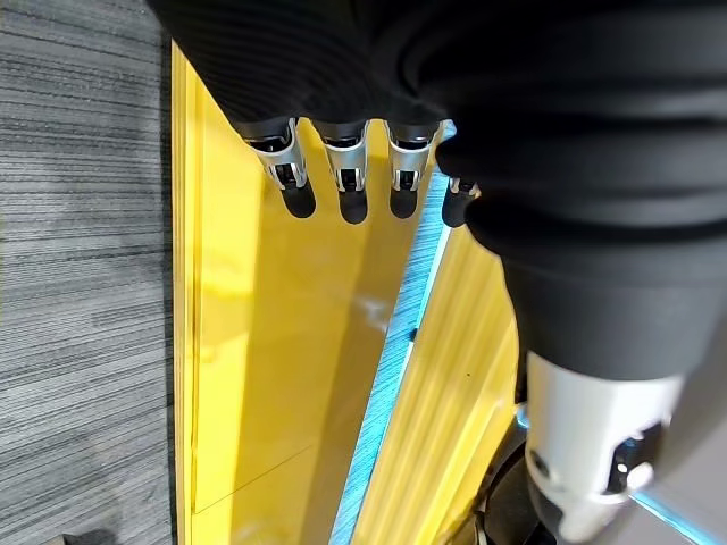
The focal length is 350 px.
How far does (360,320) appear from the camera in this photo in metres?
0.713

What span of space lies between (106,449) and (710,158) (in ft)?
2.429

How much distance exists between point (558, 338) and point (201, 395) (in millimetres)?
522

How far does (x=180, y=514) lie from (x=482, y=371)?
2.119 feet

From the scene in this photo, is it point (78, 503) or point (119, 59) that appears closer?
point (119, 59)

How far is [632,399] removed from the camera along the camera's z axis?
6.3 centimetres

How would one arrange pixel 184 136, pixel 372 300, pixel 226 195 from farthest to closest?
1. pixel 372 300
2. pixel 226 195
3. pixel 184 136

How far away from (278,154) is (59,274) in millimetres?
454

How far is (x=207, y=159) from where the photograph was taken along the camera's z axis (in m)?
0.371

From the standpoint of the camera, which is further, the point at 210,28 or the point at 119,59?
the point at 119,59

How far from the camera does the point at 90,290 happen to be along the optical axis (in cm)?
46.0

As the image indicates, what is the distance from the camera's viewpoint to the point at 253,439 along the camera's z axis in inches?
24.22

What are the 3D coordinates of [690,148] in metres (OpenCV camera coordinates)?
(0.038, -0.017, 0.042)

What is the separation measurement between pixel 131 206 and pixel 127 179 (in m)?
0.032

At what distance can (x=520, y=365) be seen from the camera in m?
0.077

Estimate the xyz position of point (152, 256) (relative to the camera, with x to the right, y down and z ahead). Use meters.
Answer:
(-0.304, -0.051, 0.497)

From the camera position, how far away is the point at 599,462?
7.3 cm

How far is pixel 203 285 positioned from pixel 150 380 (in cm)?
26.0

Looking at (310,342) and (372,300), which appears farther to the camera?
(372,300)

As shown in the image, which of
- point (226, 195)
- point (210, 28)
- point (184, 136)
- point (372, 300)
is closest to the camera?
point (210, 28)

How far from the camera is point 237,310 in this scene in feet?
1.560

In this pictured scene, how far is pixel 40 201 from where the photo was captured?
392 millimetres

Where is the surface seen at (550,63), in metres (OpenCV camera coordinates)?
(0.022, -0.028, 0.044)
